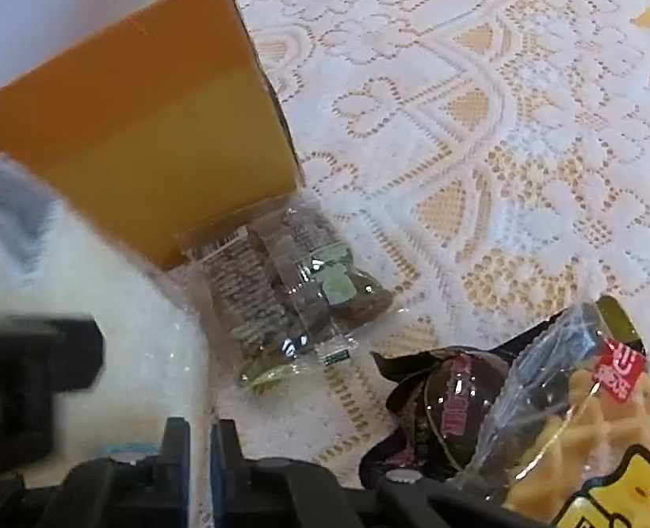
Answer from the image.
Not the pixel distance, the real one: how far is the spot at pixel column 219, row 280 from the spot at pixel column 405, row 327, in inches? Round it. 3 inches.
How far off is the spot at pixel column 53, row 296 from whoever took this picture, in inches? Round it. 5 inches.
The spot at pixel column 578, row 116 and the spot at pixel column 591, row 342: distance, in inches? Round it. 6 inches.
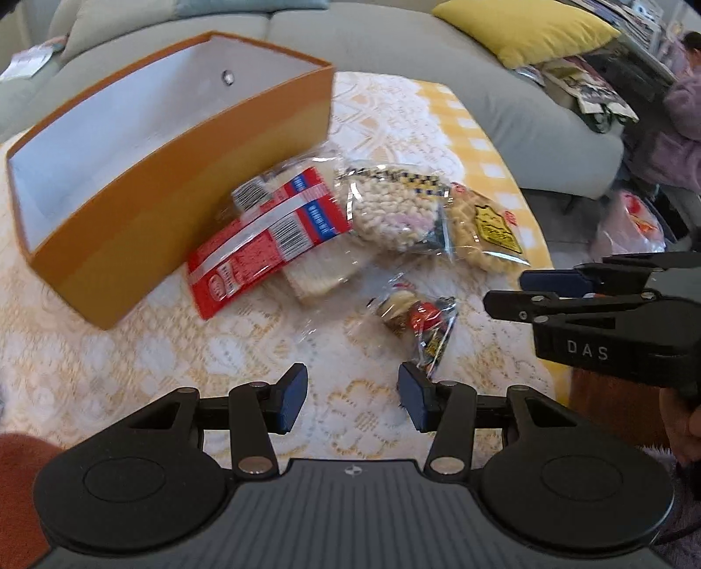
Not the pixel distance, the real one: how far is the spot at pixel column 256, row 405 from the spot at pixel column 408, row 356, in inches? Round it. 7 inches.
How far off is the spot at pixel column 256, row 405 from whoever took this picture, in inches? Round it. 3 inches.
The spot at pixel column 372, row 368 and the spot at pixel column 618, row 206: distance, in inches? Round it. 40 inches.
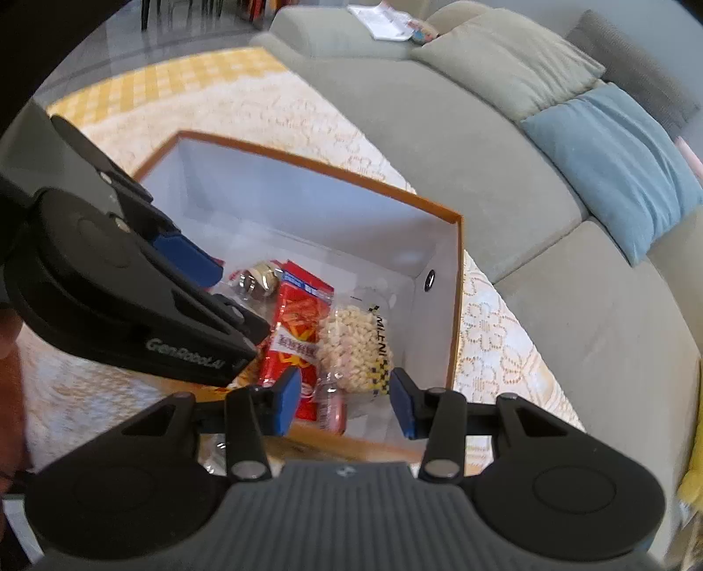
Not the pixel distance, the real one: how far is the spot at pixel column 179, row 171 from the spot at pixel column 486, row 207, in inches? Round it. 18 inches.
How far off is the spot at pixel column 523, row 250 from whoever took this picture, in inches? Round it. 19 inches.
The spot at pixel column 389, row 306 and the spot at pixel column 523, row 250: distance, in inches? Round it. 12 inches.
